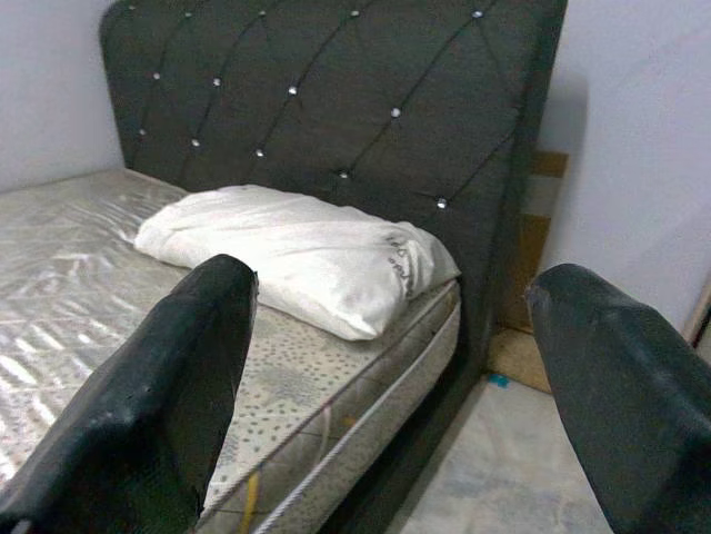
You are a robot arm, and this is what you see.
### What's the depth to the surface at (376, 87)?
101.3 centimeters

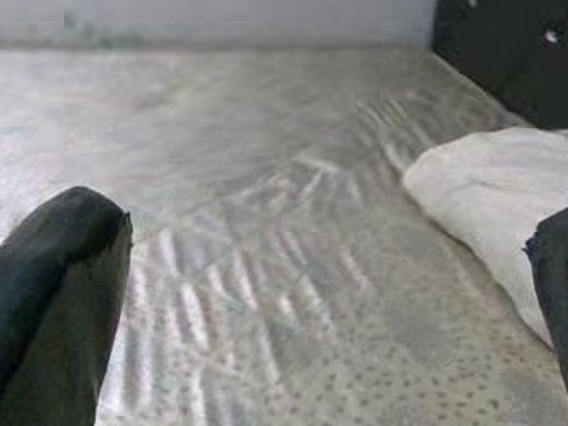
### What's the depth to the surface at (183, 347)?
68.9 centimeters

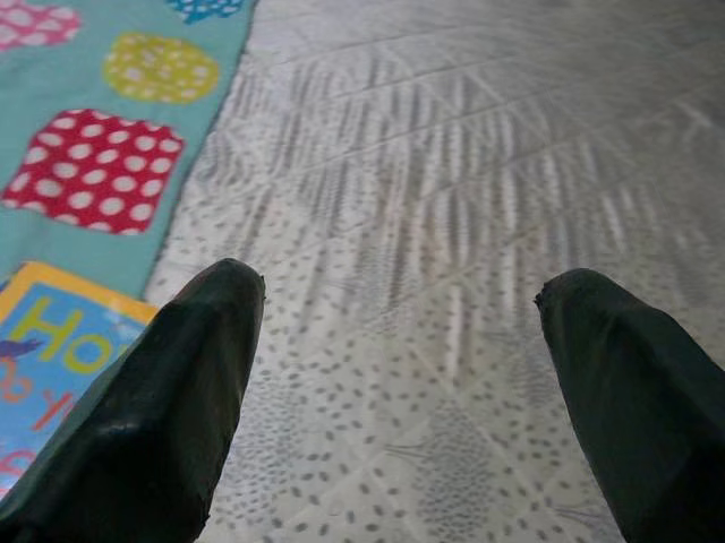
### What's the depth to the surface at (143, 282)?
41.0 centimeters

